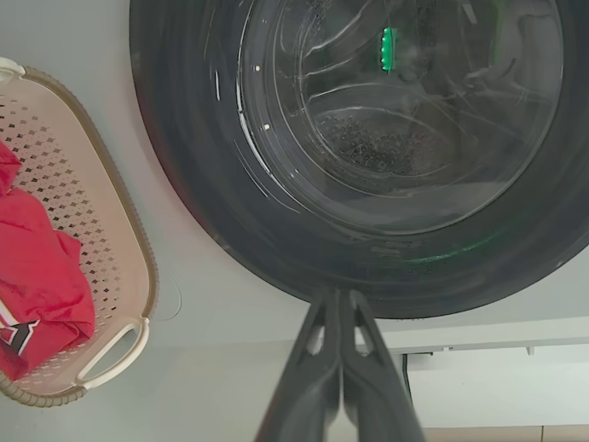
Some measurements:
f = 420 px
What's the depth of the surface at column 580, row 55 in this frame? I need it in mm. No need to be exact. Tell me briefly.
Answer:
Approximately 346 millimeters.
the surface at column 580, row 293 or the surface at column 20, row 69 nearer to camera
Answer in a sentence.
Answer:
That's the surface at column 20, row 69.
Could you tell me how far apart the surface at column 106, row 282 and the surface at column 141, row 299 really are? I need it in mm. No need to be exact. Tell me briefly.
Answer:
Best guess: 47 millimeters.
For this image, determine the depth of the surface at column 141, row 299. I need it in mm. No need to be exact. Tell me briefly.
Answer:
Around 495 millimeters.
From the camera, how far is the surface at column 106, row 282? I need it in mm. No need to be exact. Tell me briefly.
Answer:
Somewhere near 504 millimeters.
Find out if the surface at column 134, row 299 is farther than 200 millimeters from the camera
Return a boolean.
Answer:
true
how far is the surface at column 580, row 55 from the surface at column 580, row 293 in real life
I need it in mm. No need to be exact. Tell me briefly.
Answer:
Roughly 274 millimeters in a straight line.
